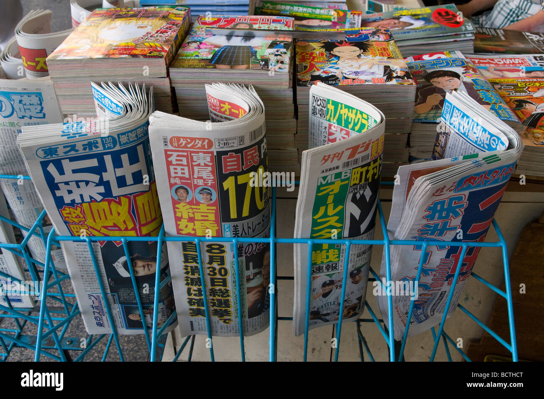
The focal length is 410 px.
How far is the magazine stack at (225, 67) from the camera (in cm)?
77.3
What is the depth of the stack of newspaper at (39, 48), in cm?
87.3
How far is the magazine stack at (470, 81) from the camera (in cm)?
87.2
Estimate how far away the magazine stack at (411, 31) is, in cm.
106.8
